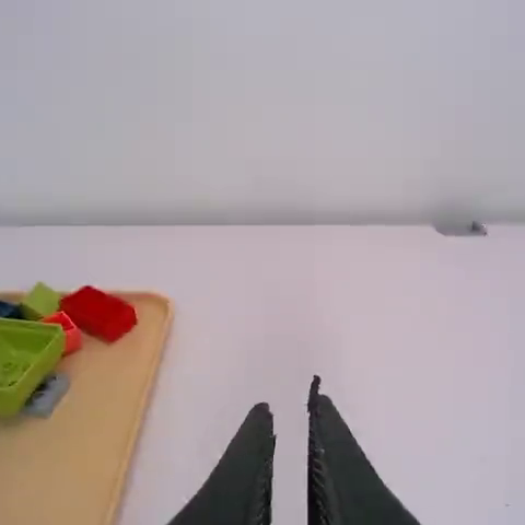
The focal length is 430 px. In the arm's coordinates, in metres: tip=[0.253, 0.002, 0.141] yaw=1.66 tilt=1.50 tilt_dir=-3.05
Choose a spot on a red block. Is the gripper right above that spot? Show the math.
Red block: pixel (101, 314)
Going straight down, the gripper lands: below the picture
Offset right in the picture: about -0.166 m
Offset up in the picture: about 0.238 m
Picture right, in the arm's axes = (cos(yaw), sin(yaw)) = (cos(1.66), sin(1.66)) = (-0.089, 0.996)
Picture up, in the arm's axes = (-sin(yaw), cos(yaw)) = (-0.996, -0.089)
Move = offset right * picture right + offset up * picture up = -0.166 * (-0.089, 0.996) + 0.238 * (-0.996, -0.089) = (-0.222, -0.187) m
New position = tip + move = (0.253, 0.002) + (-0.222, -0.187) = (0.031, -0.185) m
Distance to move = sqrt((-0.222)^2 + (-0.187)^2) = 0.290 m
Lined up (within 0.02 m)? 0.290 >= 0.02, so no
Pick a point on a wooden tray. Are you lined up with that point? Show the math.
Wooden tray: pixel (21, 470)
Going straight down, the gripper lands: below the picture
Offset right in the picture: about -0.173 m
Offset up in the picture: about 0.105 m
Picture right, in the arm's axes = (cos(yaw), sin(yaw)) = (cos(1.66), sin(1.66)) = (-0.089, 0.996)
Picture up, in the arm's axes = (-sin(yaw), cos(yaw)) = (-0.996, -0.089)
Move = offset right * picture right + offset up * picture up = -0.173 * (-0.089, 0.996) + 0.105 * (-0.996, -0.089) = (-0.089, -0.182) m
New position = tip + move = (0.253, 0.002) + (-0.089, -0.182) = (0.164, -0.180) m
Distance to move = sqrt((-0.089)^2 + (-0.182)^2) = 0.203 m
Lined up (within 0.02 m)? 0.203 >= 0.02, so no
